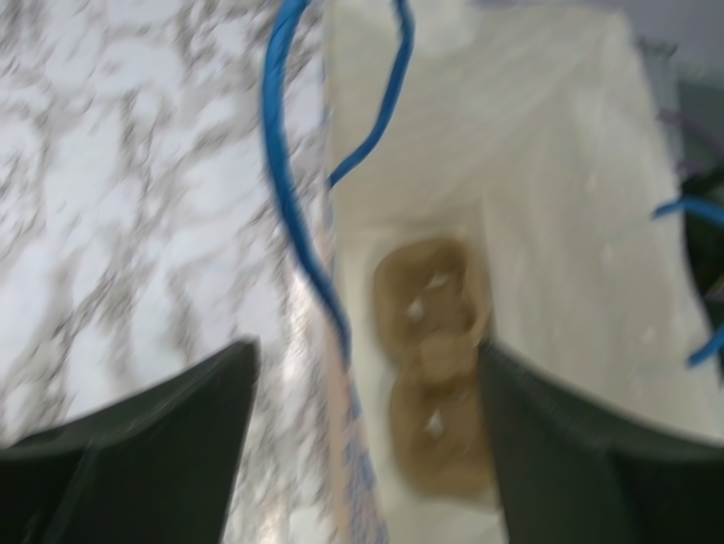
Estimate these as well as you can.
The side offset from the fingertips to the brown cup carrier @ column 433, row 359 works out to five centimetres to the right.
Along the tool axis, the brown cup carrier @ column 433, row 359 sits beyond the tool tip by thirteen centimetres.
